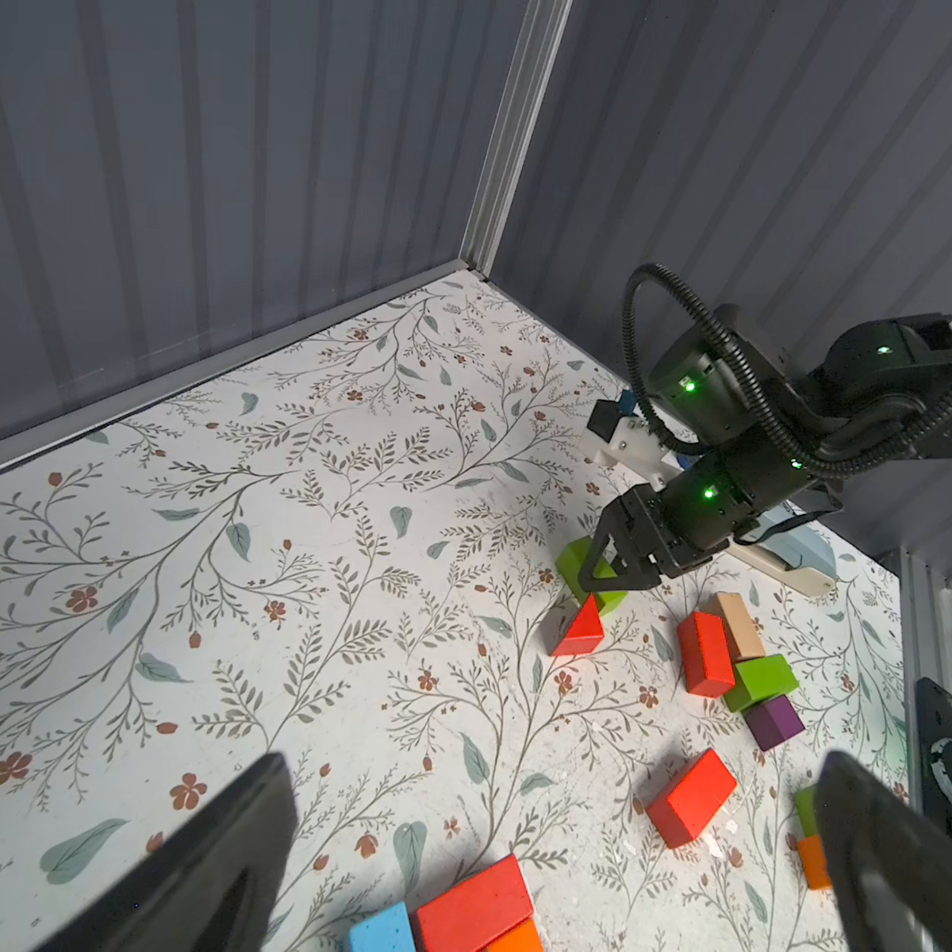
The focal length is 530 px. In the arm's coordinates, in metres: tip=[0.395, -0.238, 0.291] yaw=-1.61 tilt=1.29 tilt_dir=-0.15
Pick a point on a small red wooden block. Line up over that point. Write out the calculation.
Small red wooden block: at (485, 904)
Spot straight below the gripper: below the image
Error right in the image ~ 0.053 m
Error up in the image ~ 0.022 m
Image right, in the arm's axes = (cos(yaw), sin(yaw)) = (cos(-1.61), sin(-1.61)) = (-0.039, -0.999)
Image up, in the arm's axes = (-sin(yaw), cos(yaw)) = (0.999, -0.039)
Move = error right * image right + error up * image up = 0.053 * (-0.039, -0.999) + 0.022 * (0.999, -0.039) = (0.020, -0.054) m
New position = tip + move = (0.395, -0.238) + (0.020, -0.054) = (0.415, -0.292) m
Length of the move = sqrt(0.020**2 + (-0.054)**2) = 0.058 m
Already lined up (within 0.02 m)? 0.058 >= 0.02, so no
